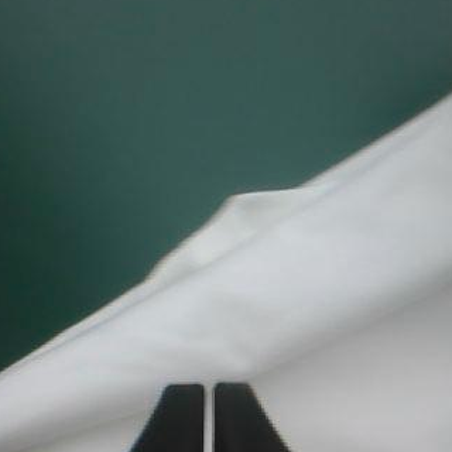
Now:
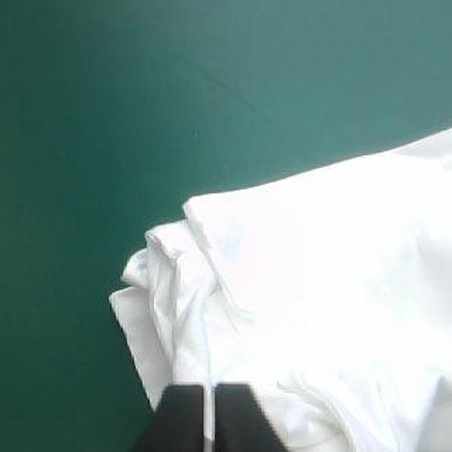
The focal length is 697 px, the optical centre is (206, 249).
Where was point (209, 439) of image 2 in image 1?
moved
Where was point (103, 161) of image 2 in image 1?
out of view
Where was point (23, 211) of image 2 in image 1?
out of view
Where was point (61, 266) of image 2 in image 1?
out of view
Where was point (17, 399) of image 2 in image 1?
out of view
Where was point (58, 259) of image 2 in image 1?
out of view
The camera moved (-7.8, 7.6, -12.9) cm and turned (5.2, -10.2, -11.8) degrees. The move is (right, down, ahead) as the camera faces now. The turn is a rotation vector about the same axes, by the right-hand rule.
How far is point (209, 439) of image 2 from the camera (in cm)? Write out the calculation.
Same point in image 1: it moved, so can't triangulate
Depth ≈ 11.1 cm
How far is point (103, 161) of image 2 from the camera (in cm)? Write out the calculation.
Same point in image 1: out of view, so can't triangulate
Depth ≈ 44.2 cm
